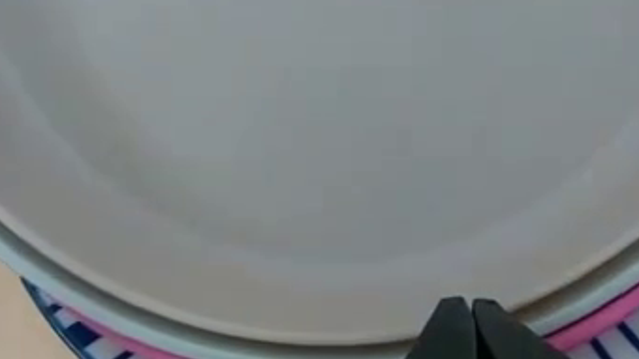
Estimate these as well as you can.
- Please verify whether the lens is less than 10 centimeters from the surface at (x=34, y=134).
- no
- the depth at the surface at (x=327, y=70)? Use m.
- 0.156 meters
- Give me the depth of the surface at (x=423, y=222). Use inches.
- 5.4 inches
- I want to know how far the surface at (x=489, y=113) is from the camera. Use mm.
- 142 millimeters
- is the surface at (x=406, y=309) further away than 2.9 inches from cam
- yes
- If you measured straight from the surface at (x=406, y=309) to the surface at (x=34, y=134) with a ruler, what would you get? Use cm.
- 9.3 centimeters
